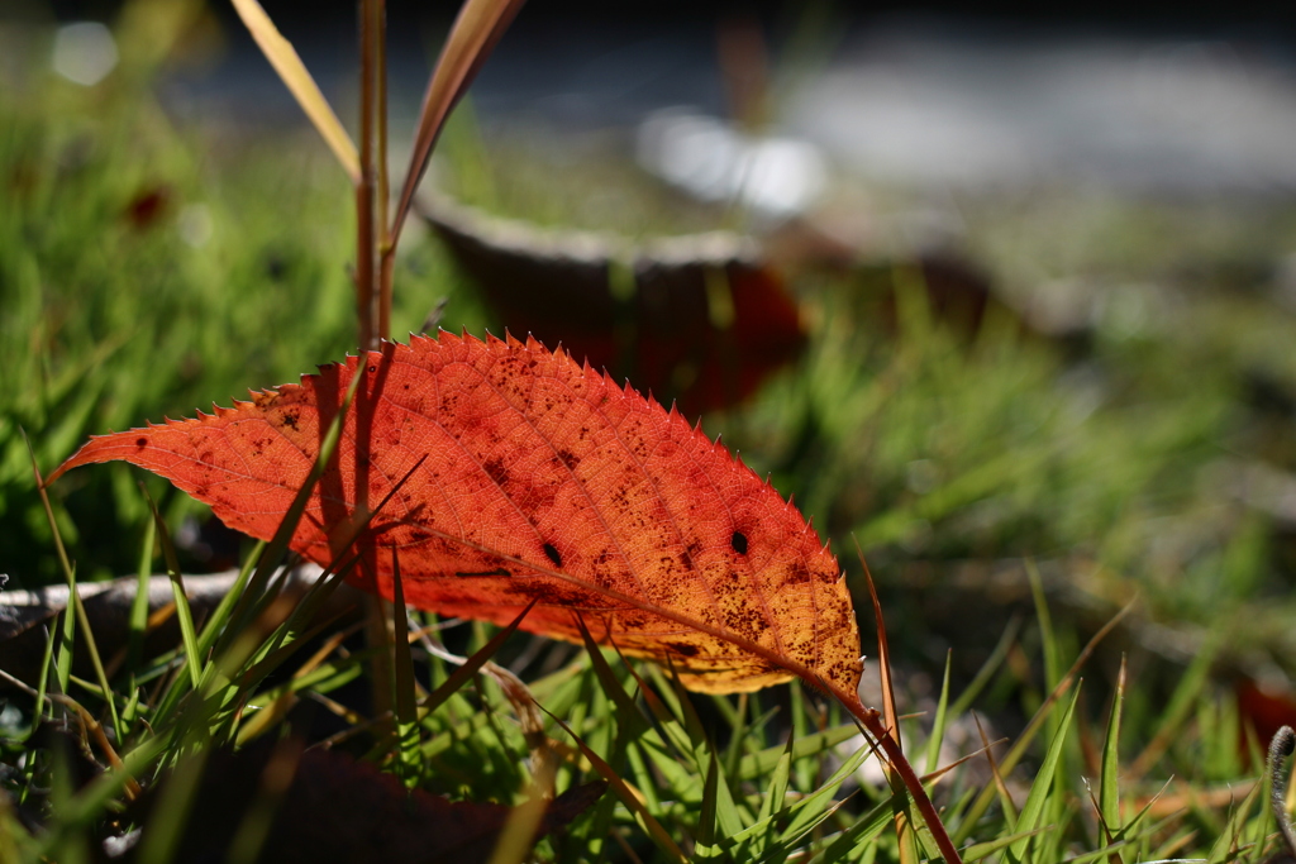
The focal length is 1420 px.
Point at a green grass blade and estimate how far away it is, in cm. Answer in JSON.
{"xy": [74, 601], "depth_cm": 14.6}
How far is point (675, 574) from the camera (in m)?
0.141
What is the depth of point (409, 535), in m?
0.142
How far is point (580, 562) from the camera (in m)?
0.141
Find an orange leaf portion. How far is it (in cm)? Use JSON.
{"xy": [530, 507], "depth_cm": 13.9}
